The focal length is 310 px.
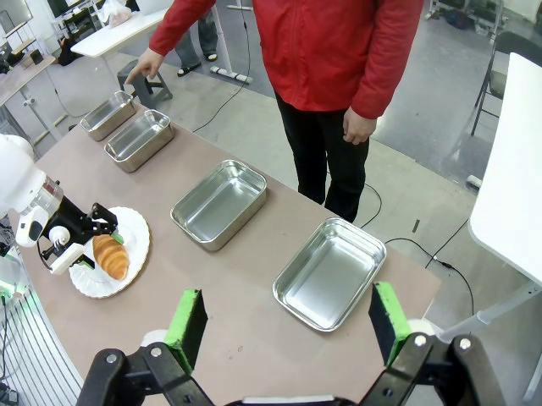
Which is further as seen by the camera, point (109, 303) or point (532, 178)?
point (532, 178)

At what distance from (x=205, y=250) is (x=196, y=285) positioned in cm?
7.5

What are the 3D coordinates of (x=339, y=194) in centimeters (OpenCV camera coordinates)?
(28.1, -5.9, 125.3)

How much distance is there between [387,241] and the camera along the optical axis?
4.933ft

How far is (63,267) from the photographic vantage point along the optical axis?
0.421m

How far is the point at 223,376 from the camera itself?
17.75 inches

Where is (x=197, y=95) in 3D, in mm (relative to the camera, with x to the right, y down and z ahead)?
(-645, -997, 2494)

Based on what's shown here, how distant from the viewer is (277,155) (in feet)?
6.418

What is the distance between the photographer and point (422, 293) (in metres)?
0.486

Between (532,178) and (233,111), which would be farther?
(233,111)

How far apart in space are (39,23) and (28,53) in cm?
314.6

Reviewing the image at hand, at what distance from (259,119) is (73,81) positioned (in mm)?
2952

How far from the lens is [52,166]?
0.836 metres

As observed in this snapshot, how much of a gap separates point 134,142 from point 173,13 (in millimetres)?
381

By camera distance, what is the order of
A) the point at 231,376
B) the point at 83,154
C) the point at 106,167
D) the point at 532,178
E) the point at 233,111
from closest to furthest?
the point at 231,376, the point at 532,178, the point at 106,167, the point at 83,154, the point at 233,111

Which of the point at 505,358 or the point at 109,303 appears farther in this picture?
the point at 505,358

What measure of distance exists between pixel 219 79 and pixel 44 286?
2.432 m

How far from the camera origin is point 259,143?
6.712ft

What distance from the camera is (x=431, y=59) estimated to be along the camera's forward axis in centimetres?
246.9

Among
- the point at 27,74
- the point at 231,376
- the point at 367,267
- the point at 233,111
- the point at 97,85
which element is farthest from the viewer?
the point at 97,85

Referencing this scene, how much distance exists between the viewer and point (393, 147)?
6.112ft

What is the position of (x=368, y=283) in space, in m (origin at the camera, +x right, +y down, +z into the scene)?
(0.164, 0.126, 0.488)

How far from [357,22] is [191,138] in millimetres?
509
